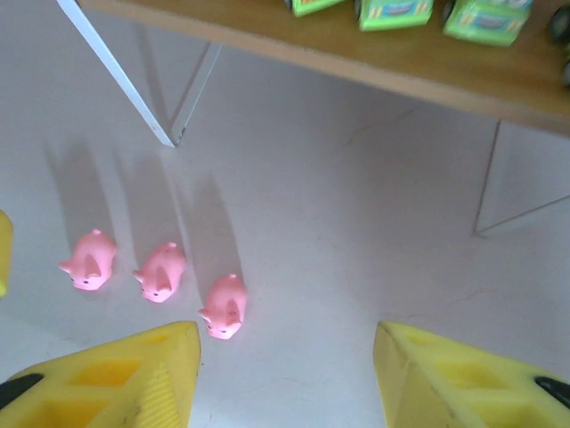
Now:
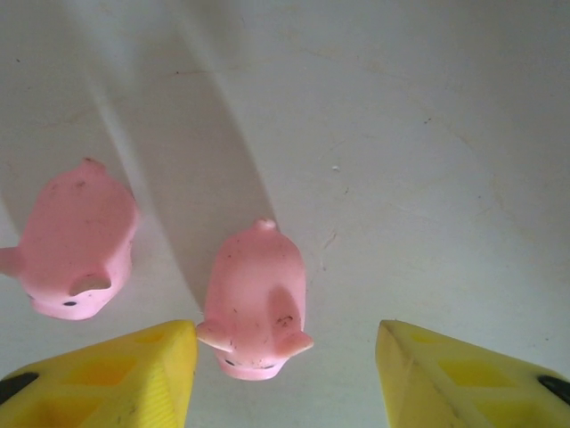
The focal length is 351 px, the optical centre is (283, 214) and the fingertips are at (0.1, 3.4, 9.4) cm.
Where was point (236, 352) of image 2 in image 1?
[211, 322]
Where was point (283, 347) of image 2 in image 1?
[229, 323]
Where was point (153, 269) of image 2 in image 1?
[188, 287]
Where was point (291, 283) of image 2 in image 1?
[237, 299]
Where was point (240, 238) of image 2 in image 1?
[221, 279]
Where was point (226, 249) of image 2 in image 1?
[215, 283]
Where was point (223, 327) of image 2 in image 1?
[208, 312]
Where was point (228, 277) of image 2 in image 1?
[213, 293]
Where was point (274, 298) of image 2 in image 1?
[229, 304]
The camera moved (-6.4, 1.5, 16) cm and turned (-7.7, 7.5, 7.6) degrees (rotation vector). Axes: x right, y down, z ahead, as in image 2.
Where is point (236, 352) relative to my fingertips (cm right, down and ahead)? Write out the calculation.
Match in image 1: (211, 322)
Lens distortion: small
With the camera's turn undone = (211, 322) rotated by (7.7, -7.5, -7.6) degrees = (177, 286)
Shift in y = 286 - 352 = -66 px
Pixels from centre = 286 - 214 = 72 px
Depth = (focal length · move down - pixels from centre · move ahead) / shift = (351 · 1.5 - 72 · 16) / (-66) = (526.5 - 1152) / (-66) = -625.5 / (-66) = 9.5 cm
Right of the camera = (x - centre x) · depth / focal length = (236 - 283) · 9.5 / 351 = -1.3 cm
Down from the camera = (y - centre y) · depth / focal length = (352 - 214) · 9.5 / 351 = 3.7 cm
From the fingertips = (right, down, depth) - fingertips = (-1.3, 3.7, 9.5) - (0.1, 3.4, 9.4) = (-1.4, 0.3, 0.1) cm
Between the fingers? yes
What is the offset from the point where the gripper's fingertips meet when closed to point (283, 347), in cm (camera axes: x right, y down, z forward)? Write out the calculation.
Match in image 1: (229, 323)
Lens distortion: small
With the camera's turn undone = (229, 323) rotated by (7.7, -7.5, -7.6) degrees = (195, 284)
Shift in x = 195 - 283 = -88 px
Pixels from centre = 195 - 283 = -88 px
Depth = (focal length · move right - pixels from centre · move ahead) / shift = (351 · (-6.4) - (-88) · 16) / (-88) = (-2246.4 - (-1408)) / (-88) = -838.4 / (-88) = 9.5 cm
Right of the camera = (x - centre x) · depth / focal length = (283 - 283) · 9.5 / 351 = 0.0 cm
Down from the camera = (y - centre y) · depth / focal length = (347 - 214) · 9.5 / 351 = 3.6 cm
From the fingertips = (right, down, depth) - fingertips = (0.0, 3.6, 9.5) - (0.1, 3.4, 9.4) = (-0.1, 0.2, 0.1) cm
Between the fingers? yes
